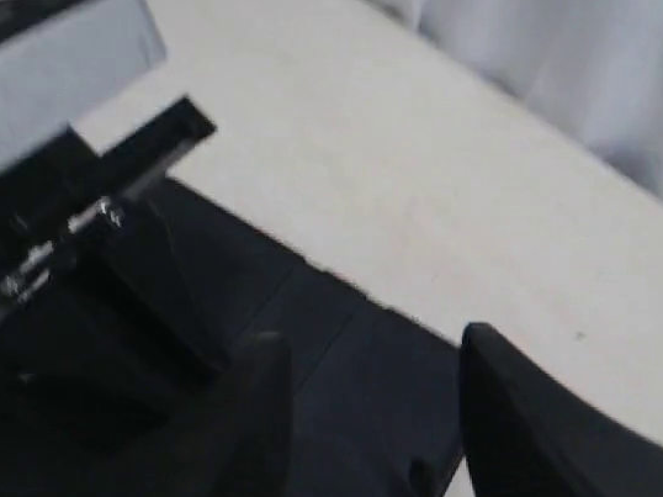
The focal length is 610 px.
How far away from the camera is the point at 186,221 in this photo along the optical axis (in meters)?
0.318

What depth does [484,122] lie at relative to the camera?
0.478 m

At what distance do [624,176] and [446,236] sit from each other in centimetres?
16.0

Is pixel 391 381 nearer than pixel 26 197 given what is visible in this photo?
No

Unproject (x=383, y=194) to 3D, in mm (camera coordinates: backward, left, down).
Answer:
(-425, -37, -38)

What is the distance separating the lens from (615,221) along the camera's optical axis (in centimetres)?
43.0

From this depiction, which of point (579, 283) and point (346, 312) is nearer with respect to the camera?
point (346, 312)

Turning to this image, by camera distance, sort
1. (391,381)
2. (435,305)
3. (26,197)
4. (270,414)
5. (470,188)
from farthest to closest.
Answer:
(470,188) > (435,305) > (391,381) > (26,197) > (270,414)

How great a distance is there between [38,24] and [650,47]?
1.271 feet

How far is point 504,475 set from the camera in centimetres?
9.2

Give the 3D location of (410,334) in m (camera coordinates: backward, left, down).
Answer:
(-0.294, -0.039, 0.042)

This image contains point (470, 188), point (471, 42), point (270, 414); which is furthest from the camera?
point (471, 42)

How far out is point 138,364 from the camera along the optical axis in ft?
0.705

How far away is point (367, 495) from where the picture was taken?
25.4 centimetres

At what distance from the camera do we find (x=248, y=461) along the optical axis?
84 mm

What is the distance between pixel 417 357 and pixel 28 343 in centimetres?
16.5

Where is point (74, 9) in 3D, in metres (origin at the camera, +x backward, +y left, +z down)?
(-0.141, 0.059, -0.055)

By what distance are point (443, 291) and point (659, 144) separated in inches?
7.88

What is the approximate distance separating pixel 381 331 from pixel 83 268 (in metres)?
0.142

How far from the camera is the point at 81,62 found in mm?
145

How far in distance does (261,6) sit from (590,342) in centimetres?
38.7

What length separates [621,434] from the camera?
7.5cm

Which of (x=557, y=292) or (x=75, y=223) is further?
(x=557, y=292)
